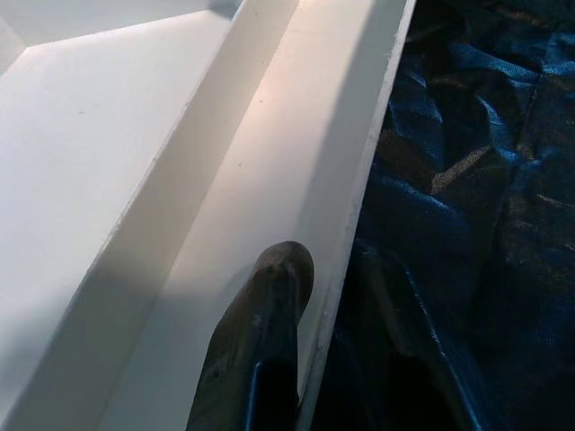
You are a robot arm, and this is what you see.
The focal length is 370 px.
From the viewpoint of this photo, pixel (554, 298) is 3.9 in away.
From the viewpoint of this photo, pixel (62, 271) is 5.4 in away.
From the viewpoint of this photo, pixel (528, 194) is 4.5 in away.
